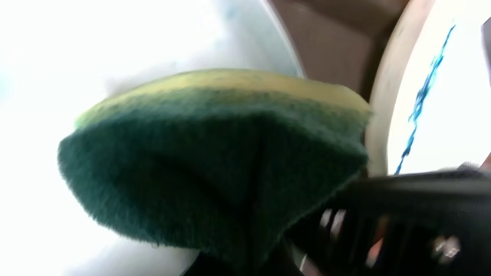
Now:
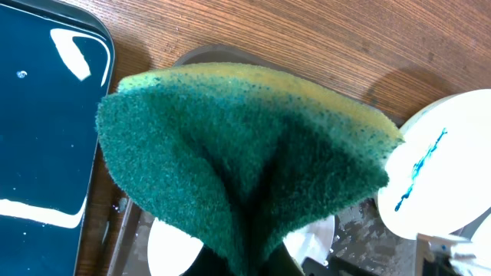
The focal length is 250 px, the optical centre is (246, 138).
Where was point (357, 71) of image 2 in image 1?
out of view
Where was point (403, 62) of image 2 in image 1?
out of view
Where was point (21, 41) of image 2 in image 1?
out of view
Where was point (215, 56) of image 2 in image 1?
out of view
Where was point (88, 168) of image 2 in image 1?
out of view
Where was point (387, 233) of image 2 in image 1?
hidden
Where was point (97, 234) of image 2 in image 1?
out of view
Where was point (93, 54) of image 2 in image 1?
out of view
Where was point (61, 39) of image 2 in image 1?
out of view
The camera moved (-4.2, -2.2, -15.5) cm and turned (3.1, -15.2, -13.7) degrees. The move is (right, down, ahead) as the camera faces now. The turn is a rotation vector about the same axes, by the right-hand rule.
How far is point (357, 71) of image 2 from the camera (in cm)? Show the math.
In image 1: out of view, so can't triangulate
Estimated depth: about 25.2 cm
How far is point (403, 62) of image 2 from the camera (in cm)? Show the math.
In image 1: out of view, so can't triangulate
Estimated depth: about 26.3 cm
